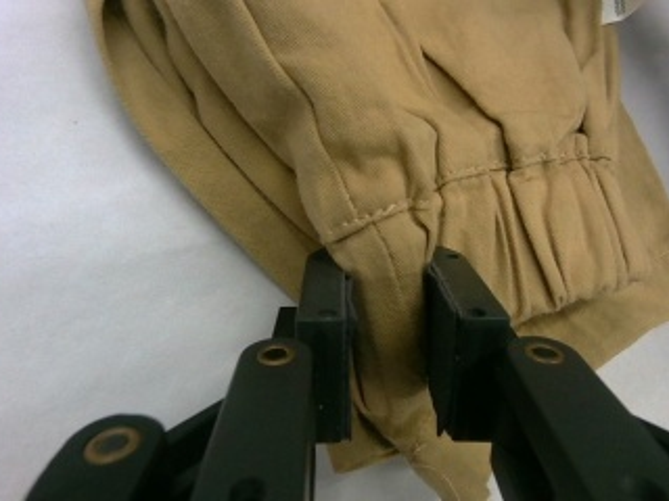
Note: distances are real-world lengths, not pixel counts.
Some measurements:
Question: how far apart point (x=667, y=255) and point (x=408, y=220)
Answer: roughly 107 mm

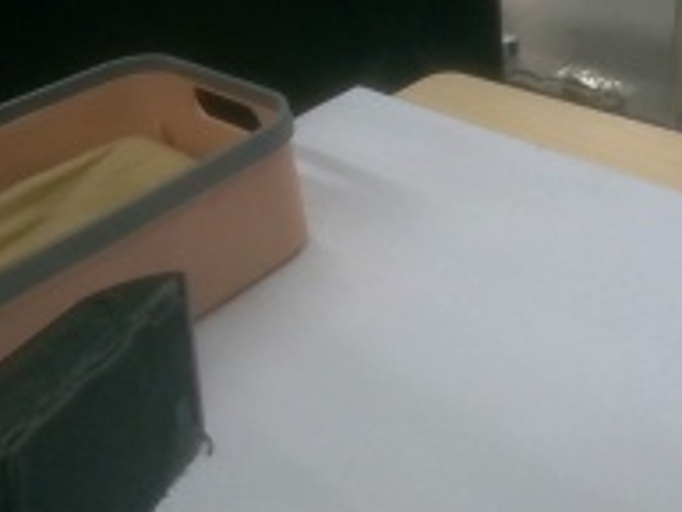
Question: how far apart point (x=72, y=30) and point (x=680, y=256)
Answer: roughly 927 mm

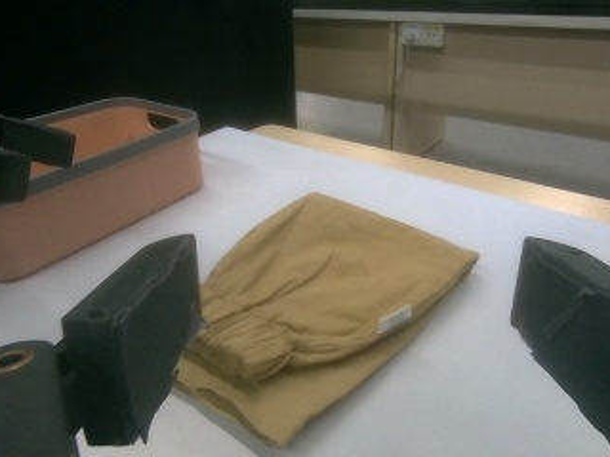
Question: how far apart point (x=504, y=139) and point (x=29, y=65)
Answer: roughly 2283 mm

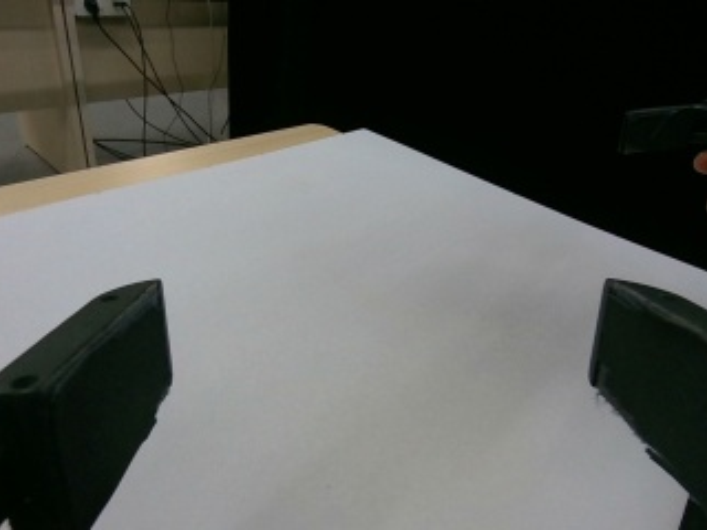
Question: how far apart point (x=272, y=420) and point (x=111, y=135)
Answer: roughly 2169 mm

